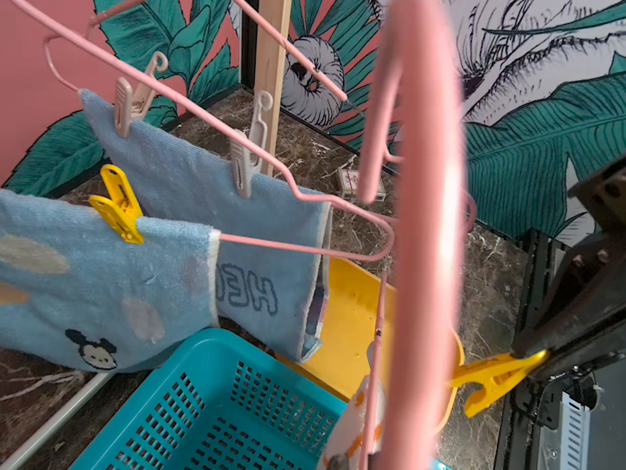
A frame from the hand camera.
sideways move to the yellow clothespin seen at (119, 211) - left 5.7 in
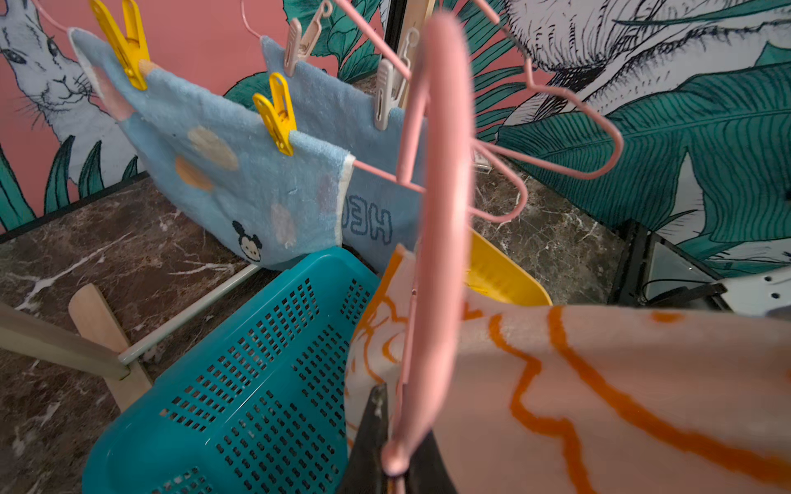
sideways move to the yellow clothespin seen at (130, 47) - left 7.5 in
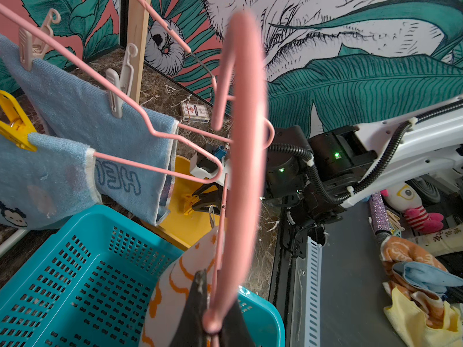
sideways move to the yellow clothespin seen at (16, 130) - left 6.1 in
